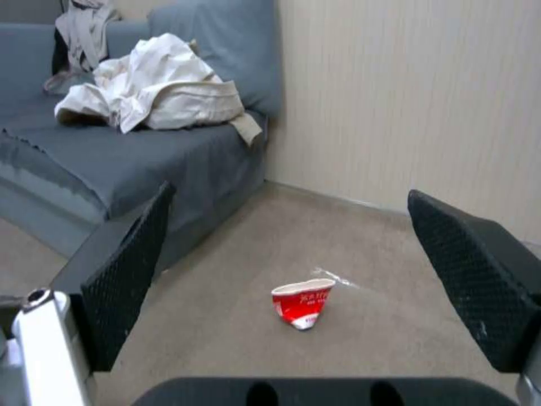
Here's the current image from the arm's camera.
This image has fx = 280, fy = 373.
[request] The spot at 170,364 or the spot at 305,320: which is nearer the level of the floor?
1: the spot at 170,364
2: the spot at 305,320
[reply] 1
